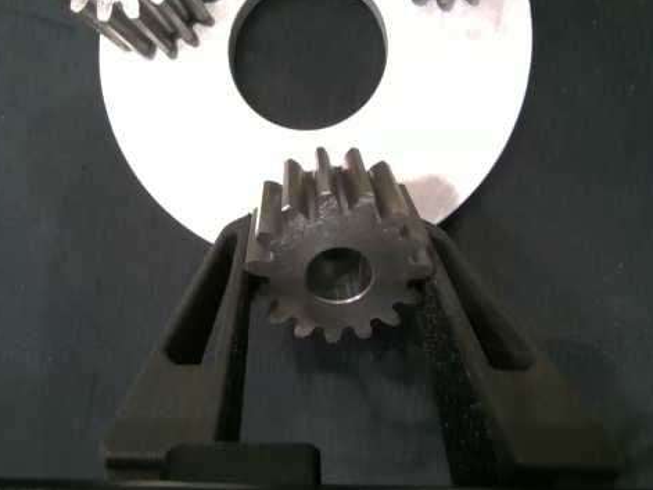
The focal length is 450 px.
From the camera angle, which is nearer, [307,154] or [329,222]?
[329,222]

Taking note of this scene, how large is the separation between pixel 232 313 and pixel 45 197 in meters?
0.11

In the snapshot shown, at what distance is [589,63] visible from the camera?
15.2 cm

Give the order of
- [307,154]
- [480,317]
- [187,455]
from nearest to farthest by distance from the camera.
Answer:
[187,455] < [480,317] < [307,154]

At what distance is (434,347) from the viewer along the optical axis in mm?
98

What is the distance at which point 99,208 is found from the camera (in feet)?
0.50

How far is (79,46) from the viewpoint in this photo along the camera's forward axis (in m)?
0.15

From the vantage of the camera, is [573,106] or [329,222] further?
[573,106]

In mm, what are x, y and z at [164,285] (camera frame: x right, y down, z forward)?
(-57, 14, 154)

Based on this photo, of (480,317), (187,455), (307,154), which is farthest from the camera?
(307,154)

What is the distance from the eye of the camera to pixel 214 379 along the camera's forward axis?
0.07 m

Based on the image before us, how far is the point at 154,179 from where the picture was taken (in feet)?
0.47

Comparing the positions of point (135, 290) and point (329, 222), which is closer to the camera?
point (329, 222)

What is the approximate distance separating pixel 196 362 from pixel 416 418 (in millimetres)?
101

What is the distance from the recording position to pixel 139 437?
0.209 ft

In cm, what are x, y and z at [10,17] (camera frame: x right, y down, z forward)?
(-11.1, -8.0, 14.9)

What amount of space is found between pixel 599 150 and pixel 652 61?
0.03 meters

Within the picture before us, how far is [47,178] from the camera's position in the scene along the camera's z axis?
0.15m

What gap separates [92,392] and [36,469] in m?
0.04

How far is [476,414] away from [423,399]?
86 mm

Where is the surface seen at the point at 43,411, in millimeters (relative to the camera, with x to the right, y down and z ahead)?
(-104, 61, 157)

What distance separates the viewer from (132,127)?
0.470ft

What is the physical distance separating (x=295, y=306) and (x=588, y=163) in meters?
0.11
